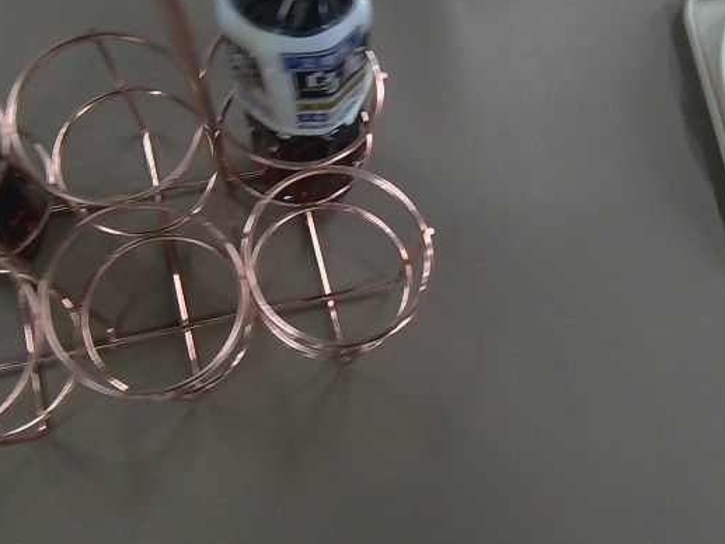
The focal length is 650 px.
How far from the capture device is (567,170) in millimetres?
440

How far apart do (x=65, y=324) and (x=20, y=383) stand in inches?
1.56

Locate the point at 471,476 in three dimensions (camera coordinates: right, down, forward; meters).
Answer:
(0.064, 0.120, 0.386)

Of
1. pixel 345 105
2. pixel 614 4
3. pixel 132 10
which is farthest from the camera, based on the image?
pixel 614 4

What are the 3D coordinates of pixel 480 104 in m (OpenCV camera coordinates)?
(0.082, -0.116, 0.447)

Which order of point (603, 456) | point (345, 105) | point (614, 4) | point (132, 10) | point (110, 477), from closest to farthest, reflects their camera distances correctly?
point (345, 105) < point (110, 477) < point (603, 456) < point (132, 10) < point (614, 4)

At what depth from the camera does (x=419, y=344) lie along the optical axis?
0.402 meters

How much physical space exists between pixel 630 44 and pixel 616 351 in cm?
22.7

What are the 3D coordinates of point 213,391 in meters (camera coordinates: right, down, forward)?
(-0.087, 0.070, 0.385)

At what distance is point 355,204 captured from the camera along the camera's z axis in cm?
42.2

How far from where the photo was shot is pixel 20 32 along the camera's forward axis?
1.414ft

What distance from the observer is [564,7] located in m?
0.472

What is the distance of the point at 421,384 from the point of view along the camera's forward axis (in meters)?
0.396

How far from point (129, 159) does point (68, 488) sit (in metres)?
0.198

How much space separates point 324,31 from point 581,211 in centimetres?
23.6

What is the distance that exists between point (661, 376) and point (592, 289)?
0.223 ft

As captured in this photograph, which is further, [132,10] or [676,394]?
[132,10]

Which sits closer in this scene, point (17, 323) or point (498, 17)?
point (17, 323)

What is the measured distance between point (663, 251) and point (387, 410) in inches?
8.37

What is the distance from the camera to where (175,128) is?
0.423 metres

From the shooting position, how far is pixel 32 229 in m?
0.378

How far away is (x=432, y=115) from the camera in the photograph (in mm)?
442

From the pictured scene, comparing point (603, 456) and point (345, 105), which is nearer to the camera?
point (345, 105)
